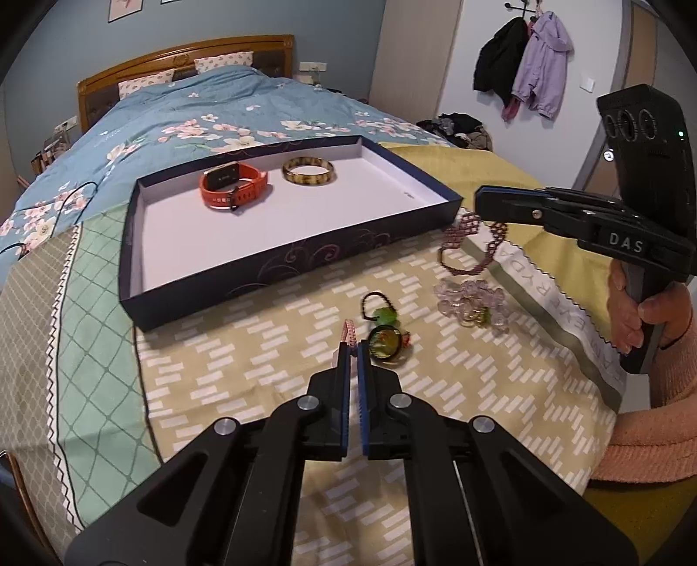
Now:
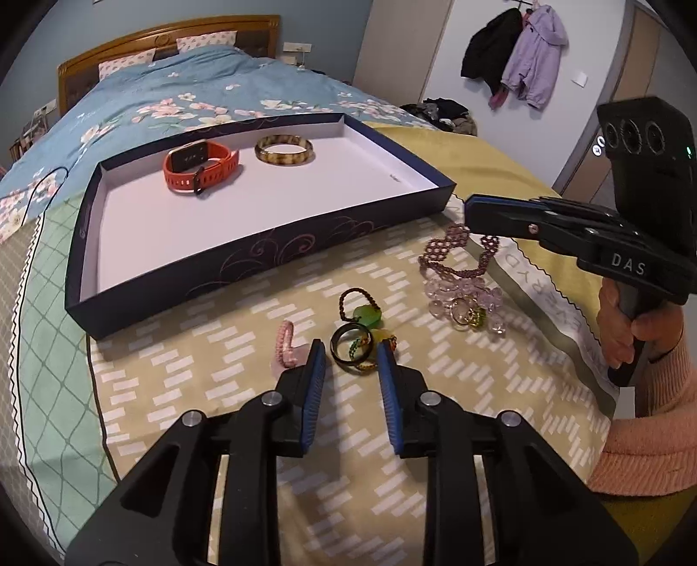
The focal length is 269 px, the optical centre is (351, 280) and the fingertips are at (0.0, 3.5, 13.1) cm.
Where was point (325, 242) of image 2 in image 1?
[348, 251]
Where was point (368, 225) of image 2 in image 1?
[385, 237]
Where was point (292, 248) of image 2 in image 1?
[320, 256]
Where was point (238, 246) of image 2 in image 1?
[274, 253]
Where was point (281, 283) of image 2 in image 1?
[310, 286]
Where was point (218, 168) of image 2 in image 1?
[251, 188]
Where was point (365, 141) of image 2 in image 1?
[381, 161]
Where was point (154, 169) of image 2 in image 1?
[189, 187]
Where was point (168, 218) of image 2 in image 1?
[205, 231]
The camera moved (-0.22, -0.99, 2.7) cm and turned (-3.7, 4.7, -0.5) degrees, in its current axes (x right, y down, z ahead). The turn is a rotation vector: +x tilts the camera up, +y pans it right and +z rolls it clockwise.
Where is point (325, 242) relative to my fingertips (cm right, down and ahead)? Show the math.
Match in image 1: (348, 251)
Lens distortion: small
Without the rotation = (348, 251) rotated by (3.7, -4.7, 0.5) degrees = (326, 233)
Disparity in y = 233 - 242 = -9 px, too small to triangulate
Depth by eye ≈ 17.1 cm
Right of the camera = (x - centre x) × depth / focal length = (325 - 351) × 17.1 / 269 = -1.7 cm
Down from the camera = (y - centre y) × depth / focal length = (242 - 280) × 17.1 / 269 = -2.4 cm
From the fingertips = (right, down, depth) - fingertips = (-1.7, -2.4, 17.1) - (0.0, 3.5, 13.1) = (-1.7, -5.9, 4.0) cm
Between the fingers? no
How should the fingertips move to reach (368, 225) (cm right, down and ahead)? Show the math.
Match in image 1: (385, 237)
Lens distortion: small
Without the rotation = (385, 237) rotated by (3.7, -4.7, 0.5) degrees = (363, 220)
Disparity in x = 363 - 368 = -5 px, too small to triangulate
Depth by eye ≈ 18.6 cm
Right of the camera = (x - centre x) × depth / focal length = (368 - 351) × 18.6 / 269 = 1.2 cm
Down from the camera = (y - centre y) × depth / focal length = (225 - 280) × 18.6 / 269 = -3.8 cm
From the fingertips = (right, down, depth) - fingertips = (1.2, -3.8, 18.6) - (0.0, 3.5, 13.1) = (1.2, -7.3, 5.5) cm
Between the fingers? no
